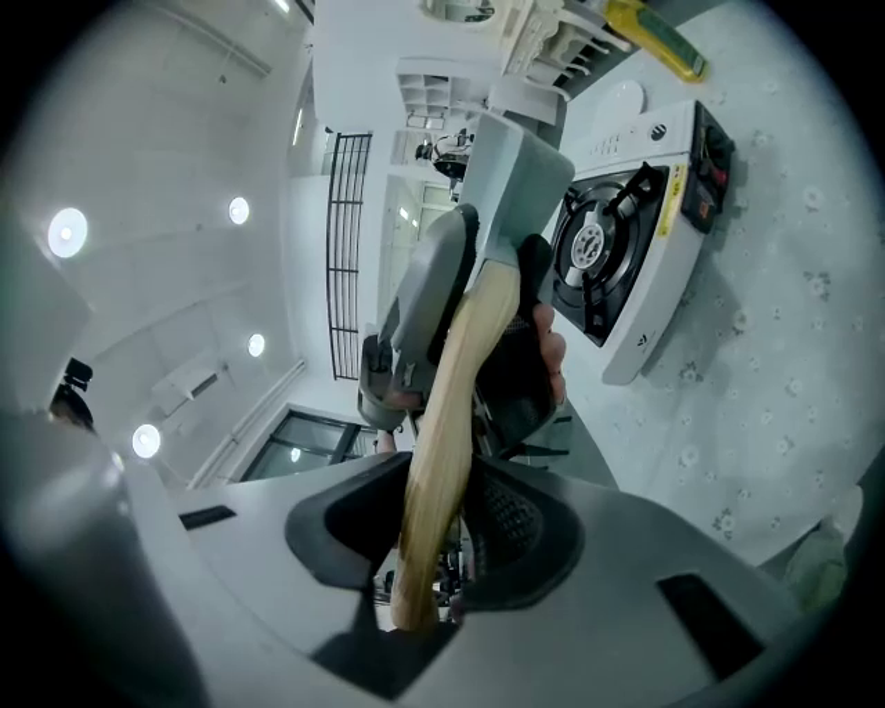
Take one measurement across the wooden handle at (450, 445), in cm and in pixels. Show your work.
Actual size ~ 2.3 cm
Opposite edges: (417, 437), (471, 450)
Size in pixels = sqrt((471 - 417)**2 + (450 - 437)**2) = 56 px
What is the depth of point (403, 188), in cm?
386.0
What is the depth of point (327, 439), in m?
4.591
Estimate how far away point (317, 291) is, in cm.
437.1
